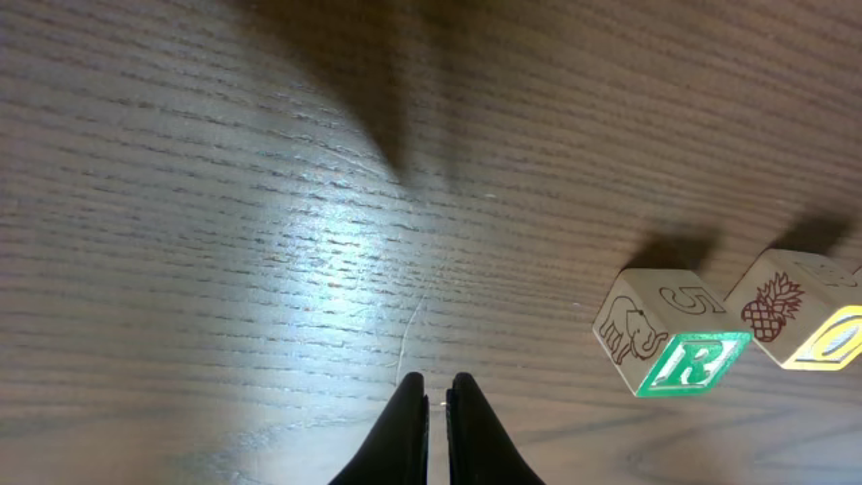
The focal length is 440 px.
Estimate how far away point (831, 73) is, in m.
0.119
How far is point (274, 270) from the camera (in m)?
0.123
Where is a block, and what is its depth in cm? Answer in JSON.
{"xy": [668, 334], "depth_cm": 12.7}
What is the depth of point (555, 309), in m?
0.154
